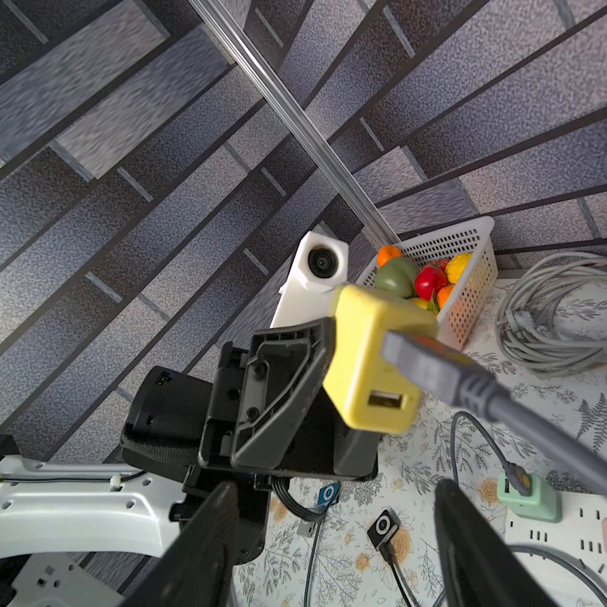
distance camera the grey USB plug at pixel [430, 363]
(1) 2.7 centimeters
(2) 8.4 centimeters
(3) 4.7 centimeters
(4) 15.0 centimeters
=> (2)
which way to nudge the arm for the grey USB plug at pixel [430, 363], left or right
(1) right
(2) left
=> (1)
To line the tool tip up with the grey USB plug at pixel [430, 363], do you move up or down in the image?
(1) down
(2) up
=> (2)
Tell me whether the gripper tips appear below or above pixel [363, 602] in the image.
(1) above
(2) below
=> (1)
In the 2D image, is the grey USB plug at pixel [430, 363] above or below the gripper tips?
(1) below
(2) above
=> (2)
